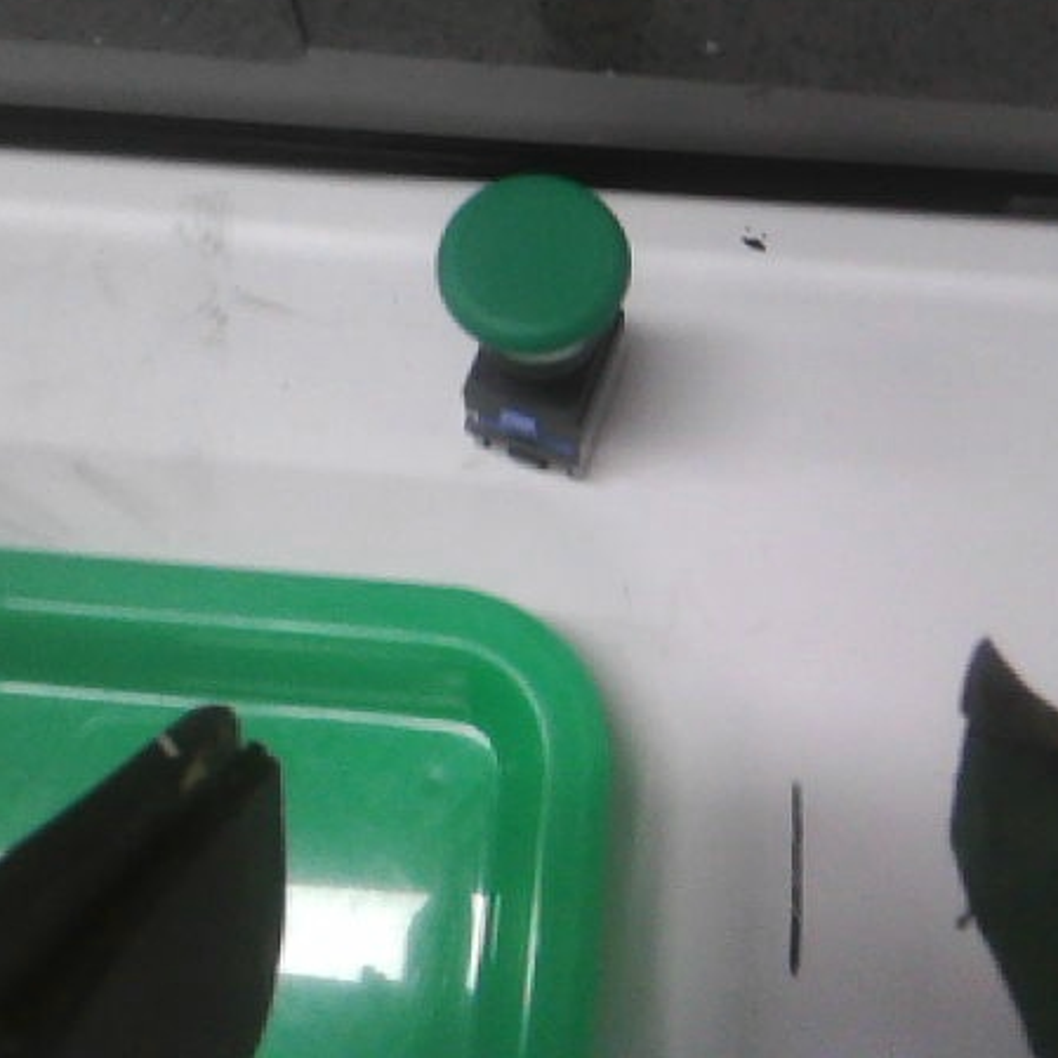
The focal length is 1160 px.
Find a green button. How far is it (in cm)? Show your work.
Location: (533, 258)
Endpoints: (449, 307), (617, 223)
Span in the image = sqrt((617 - 449)^2 + (307 - 223)^2) = 188 px
True span: about 3.8 cm
Depth = focal length * true span / span in the image = 1160 * 3.8 / 188 = 23.4 cm
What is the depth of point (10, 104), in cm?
32.3
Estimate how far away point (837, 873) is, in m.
0.259
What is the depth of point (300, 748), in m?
0.265
